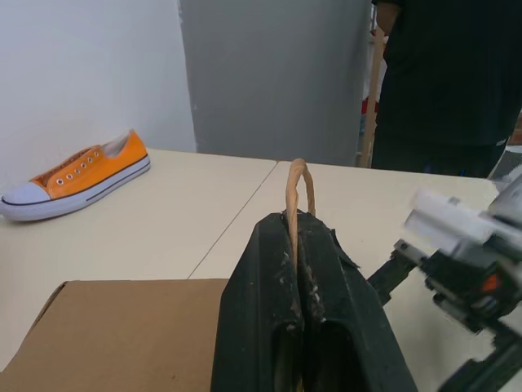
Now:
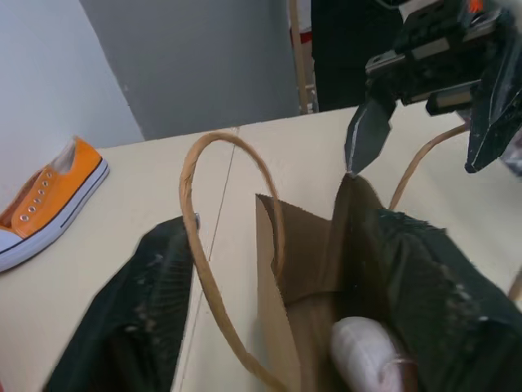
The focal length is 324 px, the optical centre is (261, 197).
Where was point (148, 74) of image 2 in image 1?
[219, 99]
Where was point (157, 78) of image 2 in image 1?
[225, 104]
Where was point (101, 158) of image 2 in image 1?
[146, 154]
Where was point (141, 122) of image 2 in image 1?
[199, 139]
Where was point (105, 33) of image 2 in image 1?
[193, 55]
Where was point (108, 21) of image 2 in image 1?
[199, 46]
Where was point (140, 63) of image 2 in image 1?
[215, 88]
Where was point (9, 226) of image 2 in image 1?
[45, 185]
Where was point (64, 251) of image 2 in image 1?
[79, 222]
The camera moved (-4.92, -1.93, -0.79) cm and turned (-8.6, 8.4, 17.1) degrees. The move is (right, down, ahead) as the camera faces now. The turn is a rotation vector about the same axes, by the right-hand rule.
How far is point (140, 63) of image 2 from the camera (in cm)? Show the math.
Same point in image 1: (215, 88)
Lens distortion: small
Corrected for the turn = (215, 88) rotated by (8.6, -8.4, -17.1) degrees = (120, 54)
Parallax in x = 120 - 140 = -20 px
Pixels from centre = 120 - 261 = -141 px
Depth = (focal length × move right - pixels from centre × move ahead) / parallax = (324 × (-4.92) - (-141) × (-0.79)) / (-20) = (-1594.08 - 111.39) / (-20) = -1705.47 / (-20) = 85.3 cm
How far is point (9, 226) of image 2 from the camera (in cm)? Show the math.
Same point in image 1: (45, 185)
Lens distortion: too large to triangulate
Estimated depth ≈ 44.9 cm
